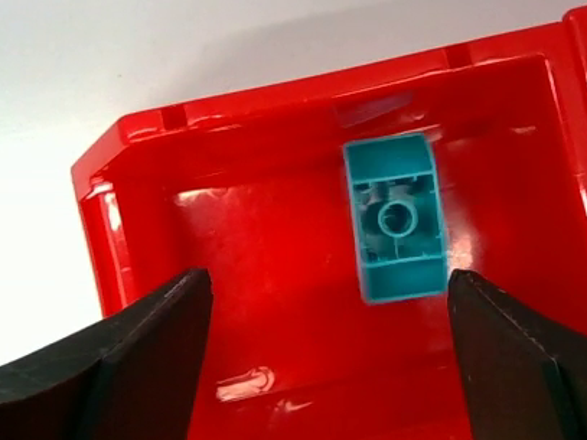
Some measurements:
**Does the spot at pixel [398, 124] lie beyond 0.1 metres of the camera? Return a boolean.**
true

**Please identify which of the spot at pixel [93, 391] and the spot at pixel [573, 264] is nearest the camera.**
the spot at pixel [93, 391]

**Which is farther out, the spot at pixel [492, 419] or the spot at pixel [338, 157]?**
the spot at pixel [338, 157]

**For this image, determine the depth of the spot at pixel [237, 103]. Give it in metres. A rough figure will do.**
0.17 metres

